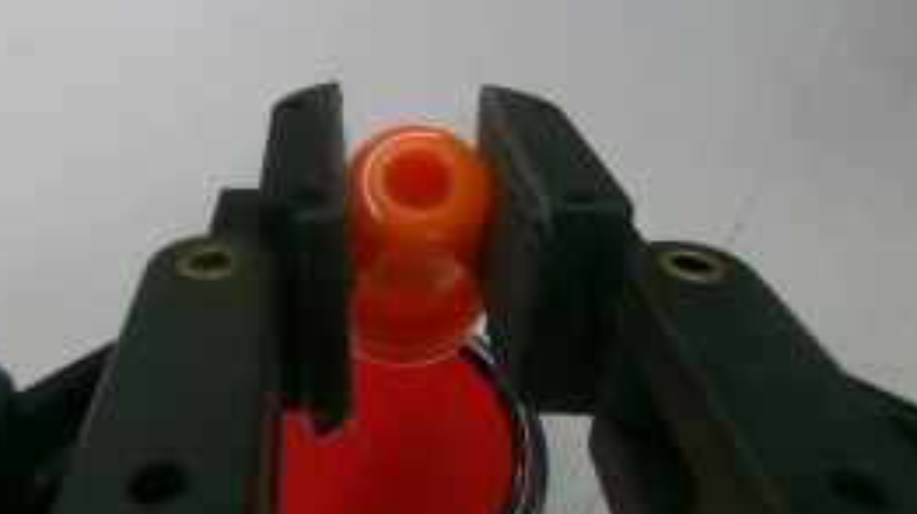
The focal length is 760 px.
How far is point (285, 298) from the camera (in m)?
0.08
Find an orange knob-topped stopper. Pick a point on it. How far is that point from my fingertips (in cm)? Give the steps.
Where the fingertips would meet: pixel (390, 191), depth ≈ 10.8 cm
Orange knob-topped stopper: pixel (414, 176), depth ≈ 9.9 cm
Forward = object depth - fingertip depth = 9.9 - 10.8 = -0.9 cm
Right of the fingertips ≈ 0.3 cm
Down from the fingertips ≈ -0.2 cm
Distance = √(forward² + right² + down²) = √((-0.9)² + 0.3² + (-0.2)²) = 1.0 cm
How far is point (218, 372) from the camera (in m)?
0.06
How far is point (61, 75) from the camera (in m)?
0.24
